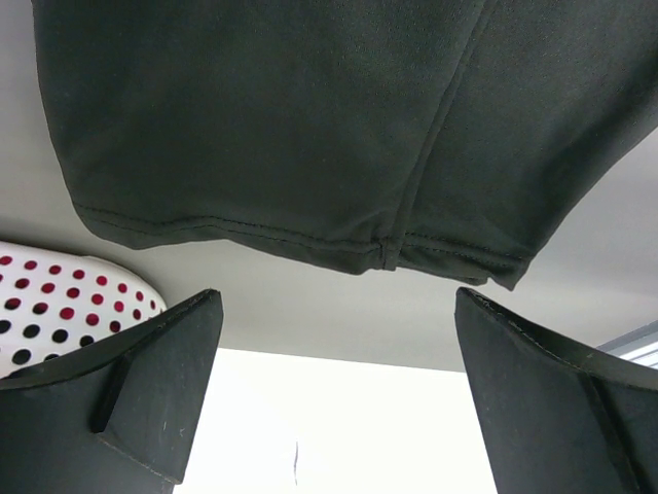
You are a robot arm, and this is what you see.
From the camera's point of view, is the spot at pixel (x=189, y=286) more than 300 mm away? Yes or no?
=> No
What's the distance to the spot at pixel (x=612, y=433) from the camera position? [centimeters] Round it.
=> 6 cm.
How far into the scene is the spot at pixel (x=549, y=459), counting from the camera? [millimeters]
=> About 82 mm from the camera.
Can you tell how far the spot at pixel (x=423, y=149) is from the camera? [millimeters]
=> I'd say 147 mm.
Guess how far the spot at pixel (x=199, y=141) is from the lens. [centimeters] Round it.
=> Approximately 14 cm.
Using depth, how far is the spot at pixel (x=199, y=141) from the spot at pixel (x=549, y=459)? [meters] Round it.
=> Roughly 0.14 m in a straight line.
